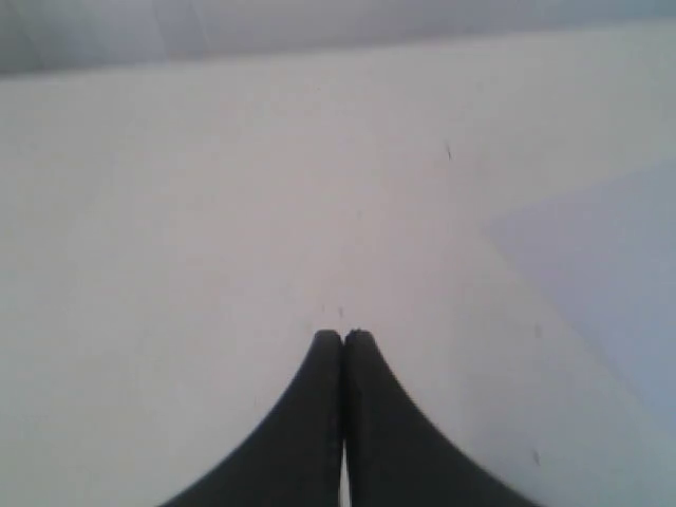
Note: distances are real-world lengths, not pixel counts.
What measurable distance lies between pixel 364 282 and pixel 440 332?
0.065 m

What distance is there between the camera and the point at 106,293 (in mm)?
371

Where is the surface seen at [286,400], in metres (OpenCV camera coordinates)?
(-0.008, 0.027, 0.084)

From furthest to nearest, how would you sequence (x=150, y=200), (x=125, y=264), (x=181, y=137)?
(x=181, y=137) > (x=150, y=200) > (x=125, y=264)

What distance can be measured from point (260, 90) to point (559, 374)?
1.639 feet

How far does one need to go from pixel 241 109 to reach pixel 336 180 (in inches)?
8.24

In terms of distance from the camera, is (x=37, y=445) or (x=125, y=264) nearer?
(x=37, y=445)

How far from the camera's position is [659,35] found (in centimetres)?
69.1

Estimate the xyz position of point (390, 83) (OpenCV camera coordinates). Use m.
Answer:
(0.066, -0.177, 0.633)

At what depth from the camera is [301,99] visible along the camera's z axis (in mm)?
619

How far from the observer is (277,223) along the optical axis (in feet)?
1.377

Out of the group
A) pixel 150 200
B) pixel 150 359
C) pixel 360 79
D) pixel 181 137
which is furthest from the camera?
pixel 360 79

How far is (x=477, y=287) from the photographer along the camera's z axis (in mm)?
341

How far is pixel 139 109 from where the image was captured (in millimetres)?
636

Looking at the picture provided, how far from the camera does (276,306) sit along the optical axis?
0.345 meters

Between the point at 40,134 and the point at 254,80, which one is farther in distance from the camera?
the point at 254,80

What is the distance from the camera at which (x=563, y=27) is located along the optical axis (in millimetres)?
756

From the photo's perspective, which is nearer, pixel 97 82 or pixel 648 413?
pixel 648 413

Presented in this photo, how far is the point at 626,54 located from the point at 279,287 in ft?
1.806

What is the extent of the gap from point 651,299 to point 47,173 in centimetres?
53.0

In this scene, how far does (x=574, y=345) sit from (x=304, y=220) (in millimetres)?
215

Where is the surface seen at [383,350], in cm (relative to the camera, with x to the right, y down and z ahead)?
(2.8, 7.1, 30.8)

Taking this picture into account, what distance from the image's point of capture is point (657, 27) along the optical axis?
0.715 meters
